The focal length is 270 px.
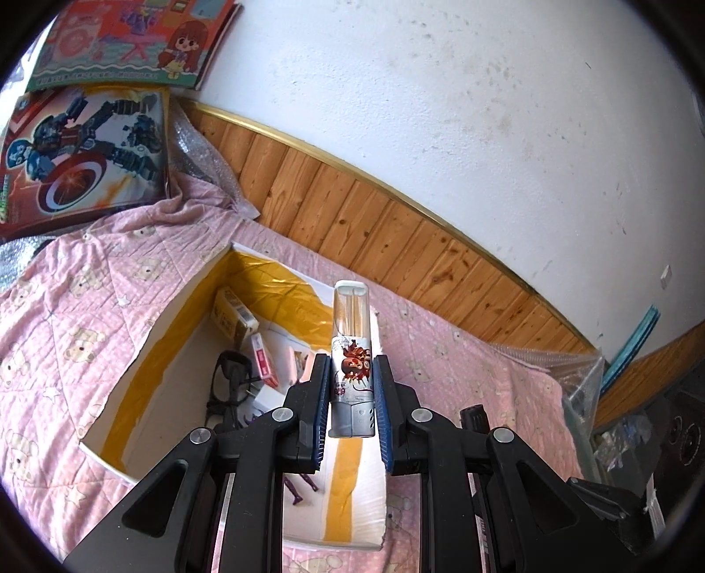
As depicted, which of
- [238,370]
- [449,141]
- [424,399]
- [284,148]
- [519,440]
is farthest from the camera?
[284,148]

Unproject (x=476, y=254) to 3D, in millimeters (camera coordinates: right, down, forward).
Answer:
(330, -98, 646)

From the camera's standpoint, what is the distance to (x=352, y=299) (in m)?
0.147

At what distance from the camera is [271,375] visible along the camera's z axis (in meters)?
0.316

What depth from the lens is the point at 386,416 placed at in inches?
3.17

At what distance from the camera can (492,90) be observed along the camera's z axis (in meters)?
0.434

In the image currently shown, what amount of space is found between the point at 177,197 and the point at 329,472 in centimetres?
59.9

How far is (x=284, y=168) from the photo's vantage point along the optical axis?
1.947 feet

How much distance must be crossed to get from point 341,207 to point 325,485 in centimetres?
56.7

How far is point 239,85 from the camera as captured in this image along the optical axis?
0.488 metres

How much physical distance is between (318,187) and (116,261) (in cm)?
46.8

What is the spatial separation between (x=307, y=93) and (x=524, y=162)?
0.542 meters

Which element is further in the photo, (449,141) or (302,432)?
(449,141)

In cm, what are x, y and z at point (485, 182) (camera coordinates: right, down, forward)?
(32.8, -26.3, 55.6)

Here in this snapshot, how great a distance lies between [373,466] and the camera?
20.4cm

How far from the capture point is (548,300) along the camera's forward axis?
0.687m

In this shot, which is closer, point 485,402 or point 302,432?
point 302,432

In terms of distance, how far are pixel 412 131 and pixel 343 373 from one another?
58.6cm

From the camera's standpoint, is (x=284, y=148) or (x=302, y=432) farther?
(x=284, y=148)

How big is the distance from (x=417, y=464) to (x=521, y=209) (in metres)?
0.708

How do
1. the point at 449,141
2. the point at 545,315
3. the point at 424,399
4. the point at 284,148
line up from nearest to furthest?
the point at 424,399, the point at 449,141, the point at 284,148, the point at 545,315

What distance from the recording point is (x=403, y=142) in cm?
53.9

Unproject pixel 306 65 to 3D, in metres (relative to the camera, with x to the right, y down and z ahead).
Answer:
(-0.096, -0.520, 0.460)
